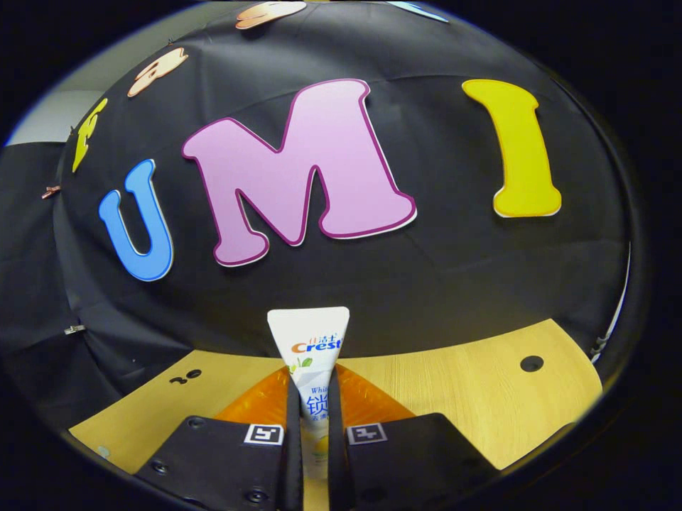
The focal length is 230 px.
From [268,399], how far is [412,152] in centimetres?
35.1

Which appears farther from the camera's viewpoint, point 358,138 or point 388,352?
point 388,352

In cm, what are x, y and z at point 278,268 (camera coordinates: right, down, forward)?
(-10.7, 2.5, 38.0)

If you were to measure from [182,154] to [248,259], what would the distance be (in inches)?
10.45

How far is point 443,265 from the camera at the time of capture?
1.125 ft

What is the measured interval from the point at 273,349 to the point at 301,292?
0.773 feet

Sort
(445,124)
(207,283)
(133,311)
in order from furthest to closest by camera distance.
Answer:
(133,311), (207,283), (445,124)

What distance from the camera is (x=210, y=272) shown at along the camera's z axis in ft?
1.325

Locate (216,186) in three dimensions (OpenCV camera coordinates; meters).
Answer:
(-0.206, -0.136, 0.328)

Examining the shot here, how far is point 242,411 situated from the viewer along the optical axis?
72mm

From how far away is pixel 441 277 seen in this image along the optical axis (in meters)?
0.351

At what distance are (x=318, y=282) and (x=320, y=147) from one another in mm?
245

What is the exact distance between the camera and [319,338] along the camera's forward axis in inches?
4.31

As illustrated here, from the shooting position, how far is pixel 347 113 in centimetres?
27.6

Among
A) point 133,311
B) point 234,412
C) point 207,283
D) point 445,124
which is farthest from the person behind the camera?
point 133,311

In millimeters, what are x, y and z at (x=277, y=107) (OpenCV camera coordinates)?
(-89, -266, 278)

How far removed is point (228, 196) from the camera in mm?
334

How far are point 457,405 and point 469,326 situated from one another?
0.587 feet

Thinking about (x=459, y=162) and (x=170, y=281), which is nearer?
(x=459, y=162)

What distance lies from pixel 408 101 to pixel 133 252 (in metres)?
0.687

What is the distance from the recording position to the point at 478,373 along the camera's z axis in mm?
307

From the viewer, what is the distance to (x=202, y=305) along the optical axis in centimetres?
45.3

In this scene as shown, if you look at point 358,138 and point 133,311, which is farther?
point 133,311
